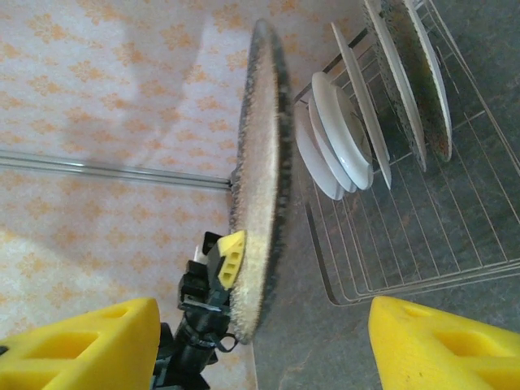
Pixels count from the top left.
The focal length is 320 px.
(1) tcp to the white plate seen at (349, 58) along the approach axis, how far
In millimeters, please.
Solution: 336 millimeters
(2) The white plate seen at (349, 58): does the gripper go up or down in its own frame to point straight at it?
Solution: Up
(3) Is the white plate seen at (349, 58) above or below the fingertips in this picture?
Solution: Above
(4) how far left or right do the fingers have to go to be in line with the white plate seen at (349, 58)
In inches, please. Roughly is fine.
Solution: Right 4 inches
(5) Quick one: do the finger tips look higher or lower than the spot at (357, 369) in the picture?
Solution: Higher
